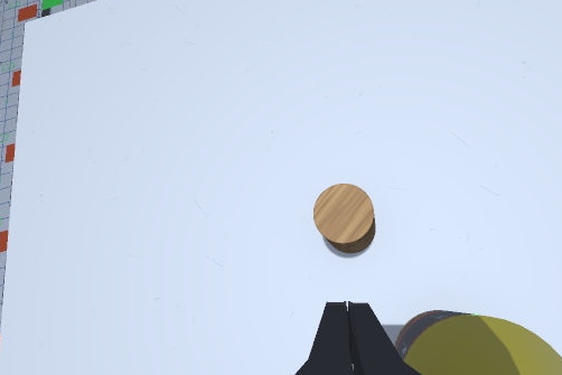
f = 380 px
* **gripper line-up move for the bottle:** 4 cm to the right, then 1 cm down.
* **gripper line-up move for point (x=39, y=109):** 28 cm to the left, then 6 cm up.
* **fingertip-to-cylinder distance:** 11 cm.
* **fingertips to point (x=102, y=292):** 25 cm.
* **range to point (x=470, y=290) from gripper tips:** 16 cm.
